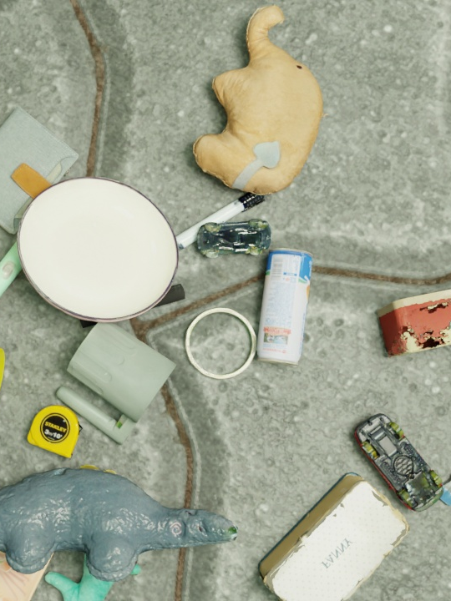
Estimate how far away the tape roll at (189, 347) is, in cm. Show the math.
Opposite edges: (184, 343), (256, 343)
Actual size parallel to the image plane: about 8.8 cm
Apparent size = 256 - 184 = 72 px
Focal length: about 770 px
Depth = focal length * actual size / apparent size = 770 * 8.8 / 72 = 94.1 cm
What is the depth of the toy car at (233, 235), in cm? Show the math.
Opposite edges: (196, 240), (271, 236)
Actual size parallel to the image plane: about 9.1 cm
Apparent size = sqrt((271 - 196)^2 + (240 - 236)^2) = 75 px
Depth = focal length * actual size / apparent size = 770 * 9.1 / 75 = 93.4 cm
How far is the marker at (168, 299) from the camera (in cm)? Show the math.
Opposite edges: (80, 324), (184, 290)
Actual size parallel to the image plane: about 13.3 cm
Apparent size = sqrt((184 - 80)^2 + (324 - 290)^2) = 109 px
Depth = focal length * actual size / apparent size = 770 * 13.3 / 109 = 94.0 cm
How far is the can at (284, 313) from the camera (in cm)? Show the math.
Opposite edges: (290, 249), (277, 363)
Actual size parallel to the image plane: about 13.6 cm
Apparent size = sqrt((290 - 277)^2 + (363 - 249)^2) = 115 px
Depth = focal length * actual size / apparent size = 770 * 13.6 / 115 = 91.1 cm
